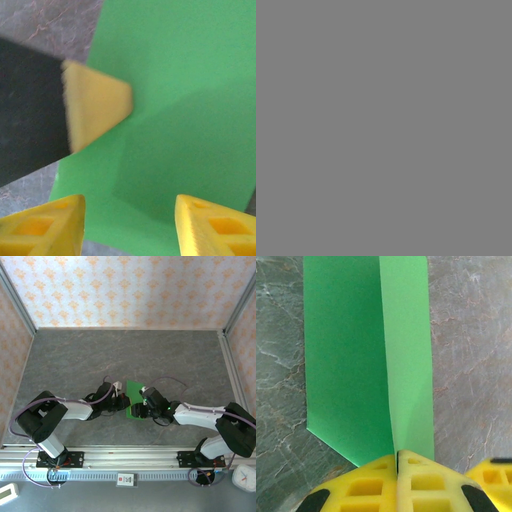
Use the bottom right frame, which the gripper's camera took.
Identify whether the end effector should move up or down in the wrist image to point at the sheet at (347, 362). Up.
Does the end effector need a leftward or rightward shift to align with the sheet at (347, 362)? Left.
How far into the scene is the sheet at (347, 362), counting from the camera, in meters? 0.095 meters.
